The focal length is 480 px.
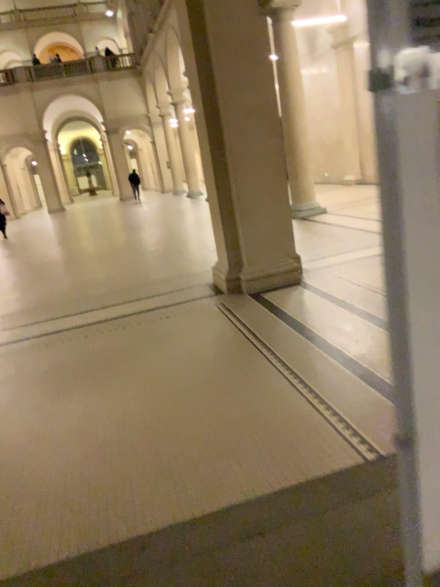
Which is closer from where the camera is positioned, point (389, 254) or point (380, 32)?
point (380, 32)

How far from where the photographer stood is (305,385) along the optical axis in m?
3.27

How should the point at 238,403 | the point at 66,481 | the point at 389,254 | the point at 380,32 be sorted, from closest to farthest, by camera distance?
the point at 380,32 → the point at 389,254 → the point at 66,481 → the point at 238,403

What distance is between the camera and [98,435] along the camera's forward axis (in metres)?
3.08

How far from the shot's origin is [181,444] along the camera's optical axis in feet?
9.27

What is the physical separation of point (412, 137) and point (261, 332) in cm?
373

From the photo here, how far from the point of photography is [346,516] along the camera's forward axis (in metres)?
2.10

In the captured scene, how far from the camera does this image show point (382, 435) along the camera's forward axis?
259 centimetres

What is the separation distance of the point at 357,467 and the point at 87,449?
159 centimetres

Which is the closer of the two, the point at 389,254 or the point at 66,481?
the point at 389,254

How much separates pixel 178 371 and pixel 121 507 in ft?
5.06

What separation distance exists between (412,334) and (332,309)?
3919 mm

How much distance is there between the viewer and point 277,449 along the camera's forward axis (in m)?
2.63

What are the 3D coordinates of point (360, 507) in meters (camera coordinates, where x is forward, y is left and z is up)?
(2.14, -0.62, -0.97)

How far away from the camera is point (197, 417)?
310 cm

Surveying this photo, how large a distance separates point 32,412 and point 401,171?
11.3ft

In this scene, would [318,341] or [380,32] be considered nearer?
[380,32]

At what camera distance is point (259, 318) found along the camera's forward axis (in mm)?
4785

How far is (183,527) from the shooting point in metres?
2.19

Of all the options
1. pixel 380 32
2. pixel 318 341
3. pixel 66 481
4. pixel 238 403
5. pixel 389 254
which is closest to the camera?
pixel 380 32

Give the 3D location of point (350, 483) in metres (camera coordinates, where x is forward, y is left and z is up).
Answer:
(2.29, -0.62, -0.93)

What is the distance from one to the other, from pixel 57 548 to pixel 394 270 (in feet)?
6.94

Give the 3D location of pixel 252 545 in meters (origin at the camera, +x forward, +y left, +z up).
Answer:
(2.03, -0.14, -1.08)
